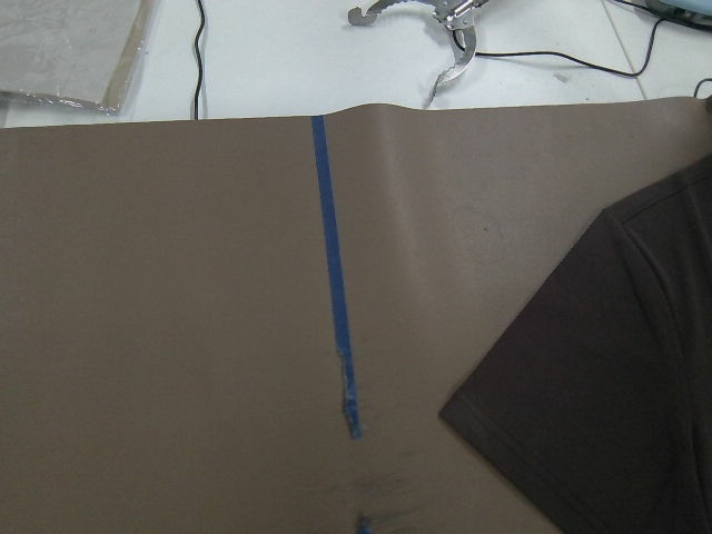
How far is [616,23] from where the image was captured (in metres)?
0.660

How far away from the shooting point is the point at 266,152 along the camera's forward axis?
41.1cm

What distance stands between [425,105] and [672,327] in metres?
0.335

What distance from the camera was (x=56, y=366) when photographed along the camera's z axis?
33.2 cm

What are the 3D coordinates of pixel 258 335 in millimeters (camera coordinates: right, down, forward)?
(-67, 45, 353)

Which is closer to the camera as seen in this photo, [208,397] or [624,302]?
[208,397]

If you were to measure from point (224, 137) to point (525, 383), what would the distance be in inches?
11.56

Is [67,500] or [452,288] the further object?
[452,288]

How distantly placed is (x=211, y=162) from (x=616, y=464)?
360 mm

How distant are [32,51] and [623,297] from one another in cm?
61.6

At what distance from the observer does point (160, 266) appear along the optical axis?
0.365m

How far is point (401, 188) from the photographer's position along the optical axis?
0.409 meters

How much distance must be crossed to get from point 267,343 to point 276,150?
15.7 centimetres

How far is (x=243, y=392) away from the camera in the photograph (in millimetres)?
337

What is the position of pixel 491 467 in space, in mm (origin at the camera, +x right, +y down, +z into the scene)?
(87, 127, 333)

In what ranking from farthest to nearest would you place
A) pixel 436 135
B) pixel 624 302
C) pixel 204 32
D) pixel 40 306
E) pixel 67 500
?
pixel 204 32
pixel 436 135
pixel 624 302
pixel 40 306
pixel 67 500

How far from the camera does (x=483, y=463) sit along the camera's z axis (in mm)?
334

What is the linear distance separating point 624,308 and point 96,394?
1.228 feet

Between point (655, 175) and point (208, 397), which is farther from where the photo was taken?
point (655, 175)

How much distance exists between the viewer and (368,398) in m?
0.343

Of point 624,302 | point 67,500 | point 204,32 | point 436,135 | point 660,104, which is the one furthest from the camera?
point 204,32

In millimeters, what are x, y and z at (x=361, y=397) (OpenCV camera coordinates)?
(3, 85, 343)

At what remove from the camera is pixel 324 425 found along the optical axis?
1.094 ft
